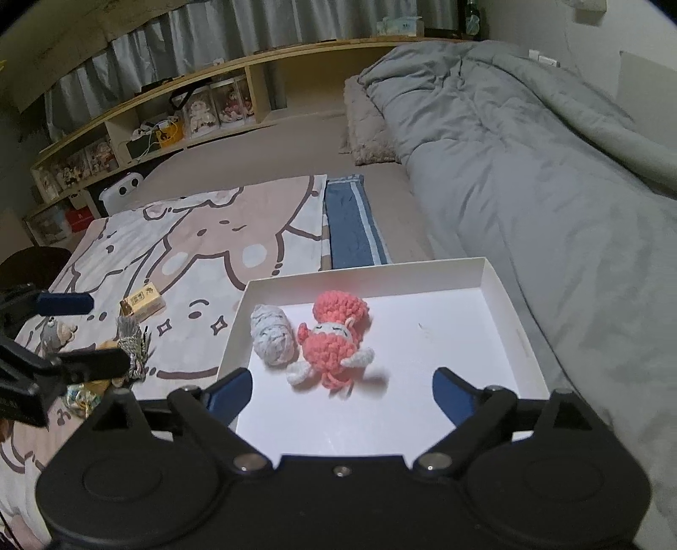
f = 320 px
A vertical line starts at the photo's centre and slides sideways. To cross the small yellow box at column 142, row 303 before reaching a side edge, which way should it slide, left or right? left
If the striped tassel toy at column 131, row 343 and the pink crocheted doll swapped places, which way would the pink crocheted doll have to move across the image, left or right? left
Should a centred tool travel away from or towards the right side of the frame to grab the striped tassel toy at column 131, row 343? away from
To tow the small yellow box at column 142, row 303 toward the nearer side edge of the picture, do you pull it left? yes
